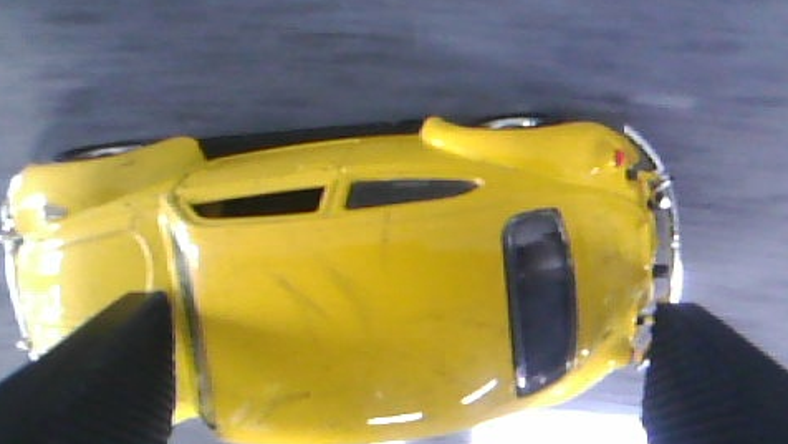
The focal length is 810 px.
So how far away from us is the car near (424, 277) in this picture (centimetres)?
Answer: Depth: 11.2 cm.
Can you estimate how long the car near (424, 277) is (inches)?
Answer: It measures roughly 4.1 in.
